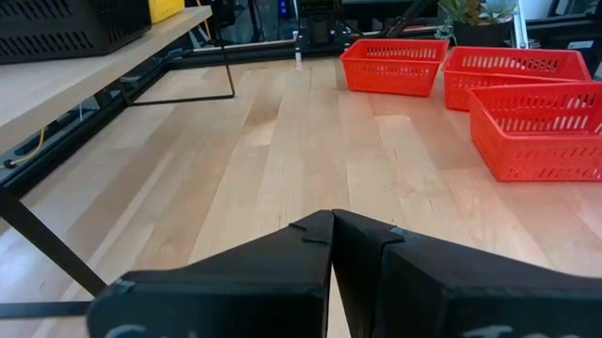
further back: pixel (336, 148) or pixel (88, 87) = Pixel (336, 148)
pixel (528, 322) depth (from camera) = 0.04 m
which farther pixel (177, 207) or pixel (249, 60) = Pixel (249, 60)
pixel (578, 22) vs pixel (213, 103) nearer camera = Pixel (213, 103)
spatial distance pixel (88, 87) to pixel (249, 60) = 0.51 m
